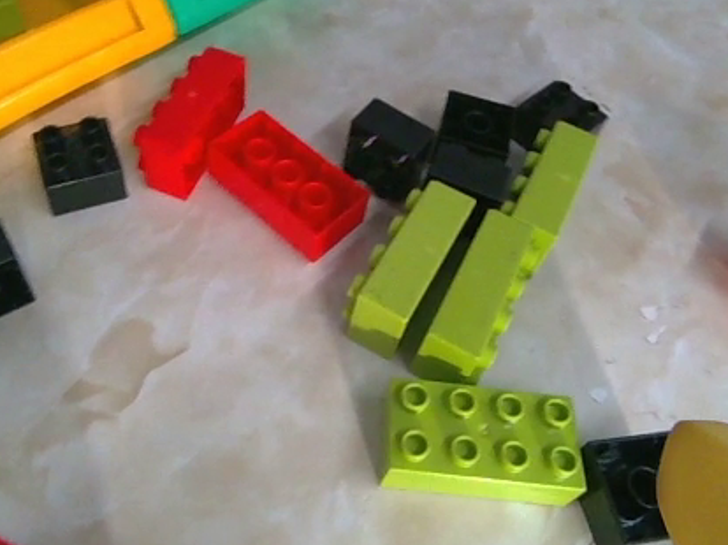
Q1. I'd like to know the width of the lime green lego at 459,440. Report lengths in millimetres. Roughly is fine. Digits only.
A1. 34

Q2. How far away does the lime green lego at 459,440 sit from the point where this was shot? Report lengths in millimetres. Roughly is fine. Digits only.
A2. 220

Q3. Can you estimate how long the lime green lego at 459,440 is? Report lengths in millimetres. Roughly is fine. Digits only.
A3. 61

